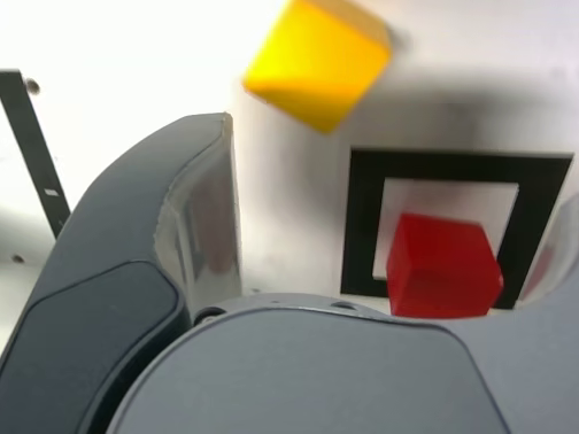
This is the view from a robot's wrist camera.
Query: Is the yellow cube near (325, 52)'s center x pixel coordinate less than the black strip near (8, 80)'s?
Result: no
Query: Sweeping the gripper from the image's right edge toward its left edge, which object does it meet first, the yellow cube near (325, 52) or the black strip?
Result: the yellow cube
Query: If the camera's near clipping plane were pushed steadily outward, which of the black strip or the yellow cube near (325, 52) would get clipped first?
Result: the yellow cube
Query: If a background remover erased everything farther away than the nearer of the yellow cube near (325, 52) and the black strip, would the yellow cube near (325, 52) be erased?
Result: no
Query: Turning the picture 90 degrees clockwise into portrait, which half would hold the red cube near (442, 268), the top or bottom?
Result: bottom
